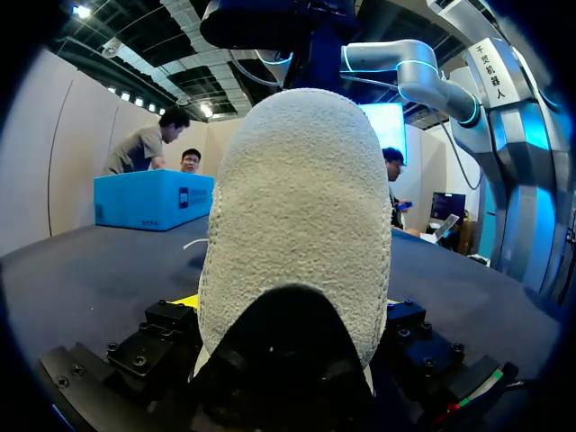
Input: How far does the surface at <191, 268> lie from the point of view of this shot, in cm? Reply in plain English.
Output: The surface at <191, 268> sits 21.0 cm from the camera.
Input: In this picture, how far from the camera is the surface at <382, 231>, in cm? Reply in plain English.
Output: In this image, the depth of the surface at <382, 231> is roughly 6.0 cm.
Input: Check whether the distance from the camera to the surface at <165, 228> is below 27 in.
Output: yes
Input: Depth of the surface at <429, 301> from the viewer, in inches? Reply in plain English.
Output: Along the camera's viewing axis, the surface at <429, 301> is 5.5 in out.
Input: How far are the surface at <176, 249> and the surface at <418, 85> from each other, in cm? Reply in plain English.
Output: The vector from the surface at <176, 249> to the surface at <418, 85> has a length of 62.6 cm.
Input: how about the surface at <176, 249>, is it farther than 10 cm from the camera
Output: yes
